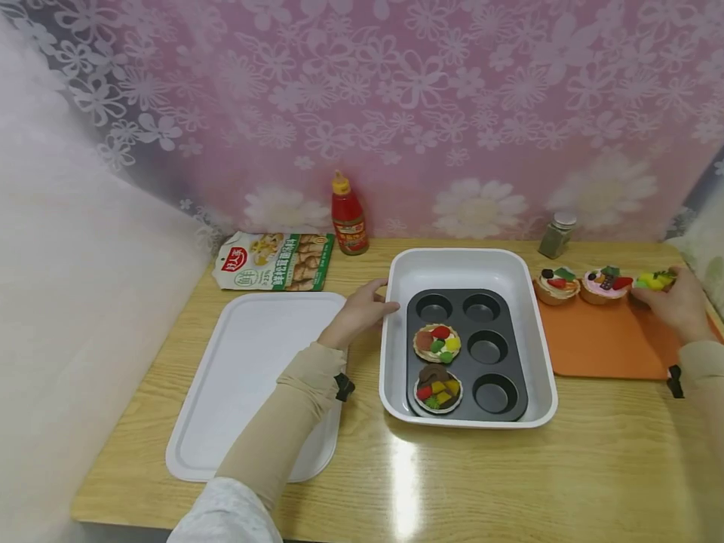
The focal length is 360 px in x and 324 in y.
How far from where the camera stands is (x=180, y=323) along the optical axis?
2.377 feet

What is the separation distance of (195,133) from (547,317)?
0.711 meters

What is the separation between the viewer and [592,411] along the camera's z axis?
518 mm

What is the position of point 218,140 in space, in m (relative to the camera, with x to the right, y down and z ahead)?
(-0.244, -0.251, 0.651)

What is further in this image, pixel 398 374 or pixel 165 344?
pixel 165 344

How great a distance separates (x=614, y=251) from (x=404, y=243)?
457 mm

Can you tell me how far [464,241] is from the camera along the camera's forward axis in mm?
807

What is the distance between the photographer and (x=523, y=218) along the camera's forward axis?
71.6 cm

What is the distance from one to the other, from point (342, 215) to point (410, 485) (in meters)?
0.510

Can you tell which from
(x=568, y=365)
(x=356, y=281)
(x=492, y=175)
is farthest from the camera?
(x=356, y=281)

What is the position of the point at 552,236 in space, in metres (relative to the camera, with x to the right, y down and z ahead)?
(0.381, -0.079, 0.692)

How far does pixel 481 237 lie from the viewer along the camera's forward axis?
2.562 feet

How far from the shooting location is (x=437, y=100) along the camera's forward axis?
20.50 inches

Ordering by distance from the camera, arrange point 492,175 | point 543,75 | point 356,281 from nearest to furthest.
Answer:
point 543,75
point 492,175
point 356,281

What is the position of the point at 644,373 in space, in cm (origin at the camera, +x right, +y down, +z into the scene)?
(45.4, 18.3, 54.2)

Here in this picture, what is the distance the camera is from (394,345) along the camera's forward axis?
2.017ft

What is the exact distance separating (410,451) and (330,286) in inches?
14.61

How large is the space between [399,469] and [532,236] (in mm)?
566

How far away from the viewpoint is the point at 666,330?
0.580 metres

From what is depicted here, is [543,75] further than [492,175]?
No

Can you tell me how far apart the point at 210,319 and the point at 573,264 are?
0.741 meters

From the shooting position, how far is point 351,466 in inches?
20.43
